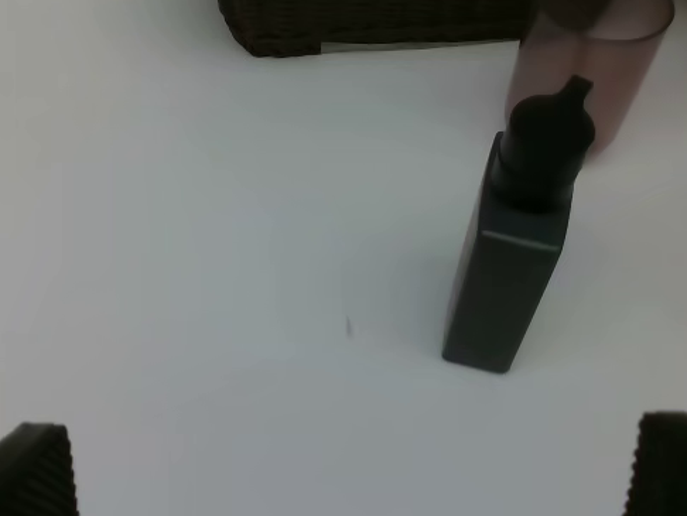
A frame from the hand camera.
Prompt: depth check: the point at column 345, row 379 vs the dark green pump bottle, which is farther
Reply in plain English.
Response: My answer is the point at column 345, row 379.

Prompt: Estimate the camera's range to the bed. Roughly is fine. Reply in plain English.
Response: This image doesn't seem to have a bed in it.

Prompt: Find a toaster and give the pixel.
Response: I can't find the toaster in this picture.

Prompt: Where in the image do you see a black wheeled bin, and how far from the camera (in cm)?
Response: I can't answer that: there isn't a black wheeled bin in the photo.

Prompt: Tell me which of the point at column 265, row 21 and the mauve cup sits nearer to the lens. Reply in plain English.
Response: The mauve cup is in front.

